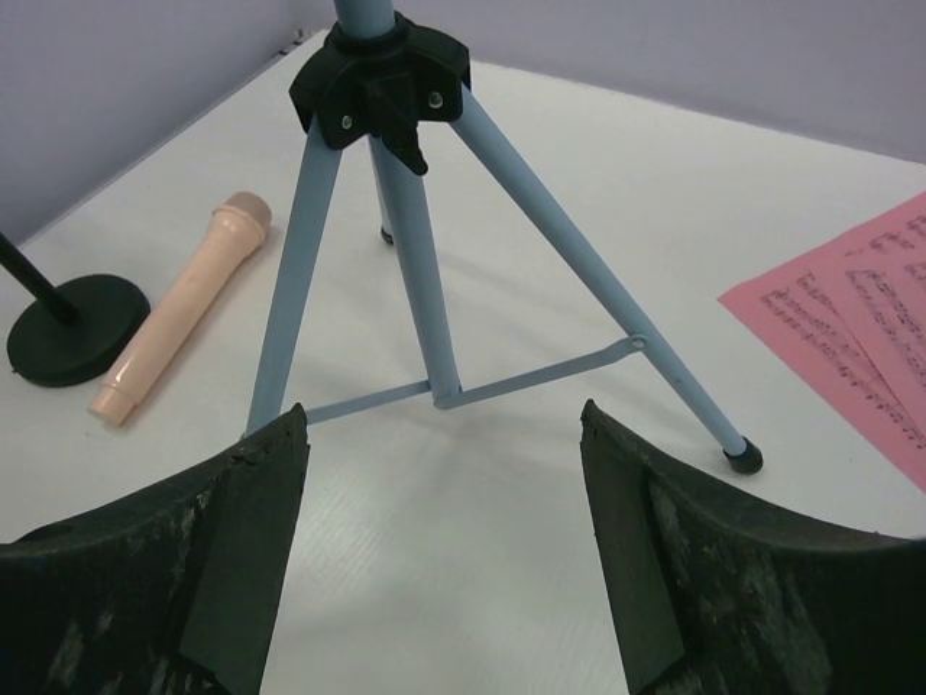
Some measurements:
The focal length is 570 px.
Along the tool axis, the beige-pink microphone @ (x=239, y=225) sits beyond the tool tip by 13.0 inches.
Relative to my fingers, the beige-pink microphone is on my left.
